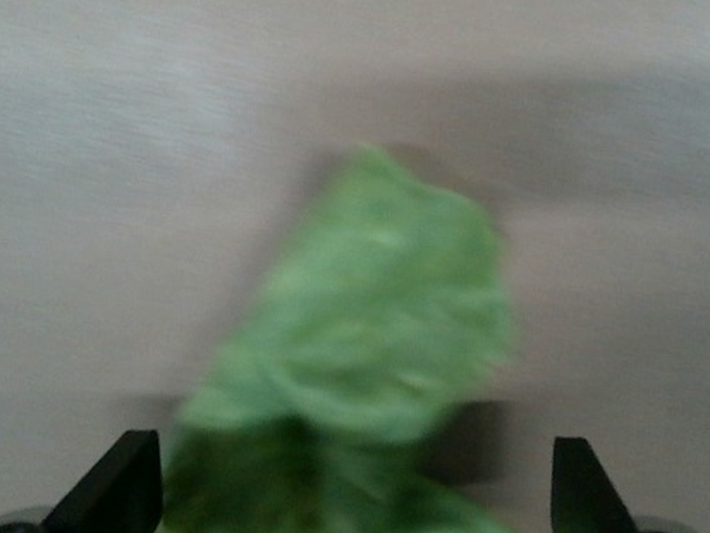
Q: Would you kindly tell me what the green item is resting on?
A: A plain greyish surface
Q: you're the gripper. is the point at (x=361, y=367) less than 0.88 inches from your fingertips? Yes or no?
A: No
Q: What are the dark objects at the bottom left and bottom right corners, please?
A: The gripper's fingers
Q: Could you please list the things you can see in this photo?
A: A crumpled green item that looks like cloth or a leaf, a greyish surface, and two dark gripper fingers.
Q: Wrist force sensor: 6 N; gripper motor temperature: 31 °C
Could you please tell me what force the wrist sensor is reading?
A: 6 N
